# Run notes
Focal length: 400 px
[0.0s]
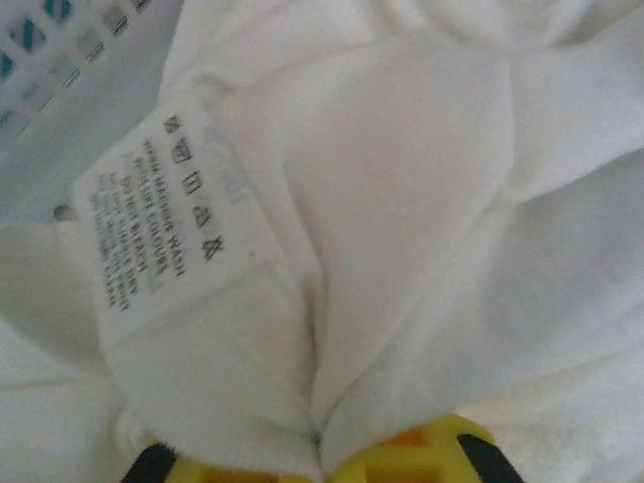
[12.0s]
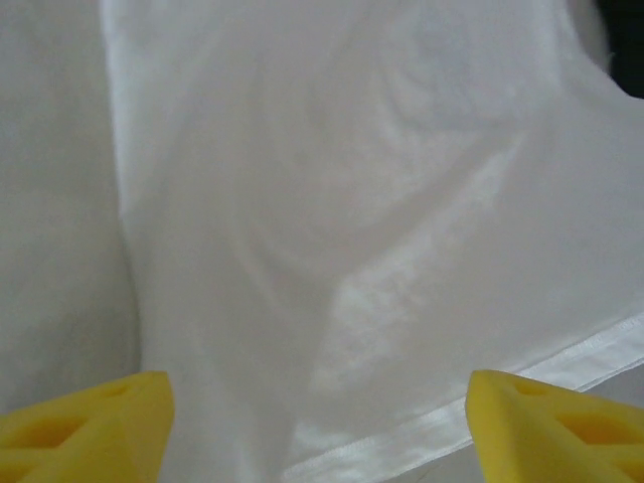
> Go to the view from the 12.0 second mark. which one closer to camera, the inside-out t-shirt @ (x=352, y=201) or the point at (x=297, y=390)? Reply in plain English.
The point at (x=297, y=390) is in front.
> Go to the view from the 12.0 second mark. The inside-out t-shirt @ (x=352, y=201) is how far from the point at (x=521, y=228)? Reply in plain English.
About 6.1 inches apart.
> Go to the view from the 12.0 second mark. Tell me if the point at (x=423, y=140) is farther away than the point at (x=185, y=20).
Yes
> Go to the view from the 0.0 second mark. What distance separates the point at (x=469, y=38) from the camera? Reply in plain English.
It's about 4.9 inches away.
